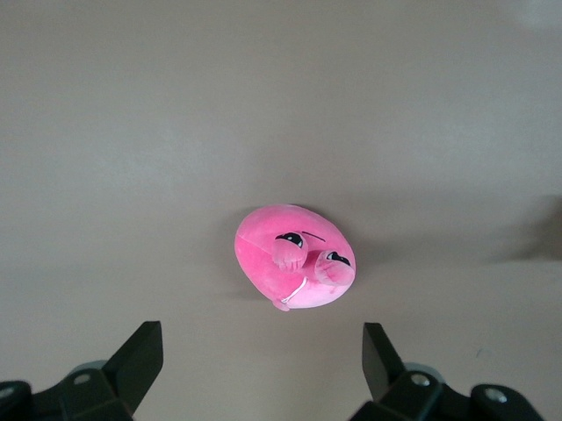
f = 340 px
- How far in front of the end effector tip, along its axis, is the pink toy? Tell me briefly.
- 23.7 cm ahead.
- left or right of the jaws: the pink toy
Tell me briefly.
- From what I can see, right.
